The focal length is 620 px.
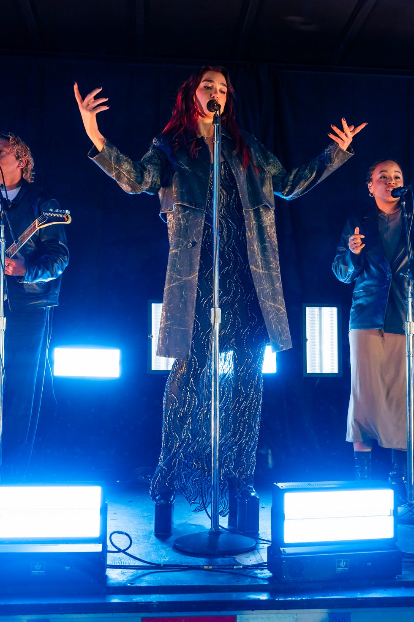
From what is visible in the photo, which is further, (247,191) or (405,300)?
(405,300)

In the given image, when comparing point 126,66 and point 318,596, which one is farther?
point 126,66

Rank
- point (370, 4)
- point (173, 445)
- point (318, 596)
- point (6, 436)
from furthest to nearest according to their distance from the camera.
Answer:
point (370, 4)
point (6, 436)
point (173, 445)
point (318, 596)

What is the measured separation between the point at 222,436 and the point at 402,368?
136 cm

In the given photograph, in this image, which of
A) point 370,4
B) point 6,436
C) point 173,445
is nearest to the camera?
point 173,445

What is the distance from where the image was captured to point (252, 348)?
2482mm

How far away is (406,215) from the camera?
10.0ft

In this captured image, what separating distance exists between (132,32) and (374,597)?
11.3 feet

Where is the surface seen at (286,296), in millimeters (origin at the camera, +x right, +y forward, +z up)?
(530, 4164, 95)

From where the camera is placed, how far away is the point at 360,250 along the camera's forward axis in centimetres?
346

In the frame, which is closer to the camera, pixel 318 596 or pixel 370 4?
pixel 318 596

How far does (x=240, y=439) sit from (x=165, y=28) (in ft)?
8.86

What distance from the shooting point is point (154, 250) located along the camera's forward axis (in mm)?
4094

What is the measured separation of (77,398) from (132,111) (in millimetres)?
1908

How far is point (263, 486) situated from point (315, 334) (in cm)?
105

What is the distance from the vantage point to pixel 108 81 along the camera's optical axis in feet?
13.4

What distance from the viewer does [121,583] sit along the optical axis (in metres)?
1.91

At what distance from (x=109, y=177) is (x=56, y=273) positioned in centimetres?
125

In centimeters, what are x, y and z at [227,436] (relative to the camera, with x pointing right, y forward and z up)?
(8, 243, -49)

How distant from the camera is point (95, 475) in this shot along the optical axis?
3906mm

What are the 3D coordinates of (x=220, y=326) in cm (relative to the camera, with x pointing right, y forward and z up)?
(5, 243, -6)

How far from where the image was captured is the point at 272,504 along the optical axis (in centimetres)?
201

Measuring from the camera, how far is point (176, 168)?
2.45 meters
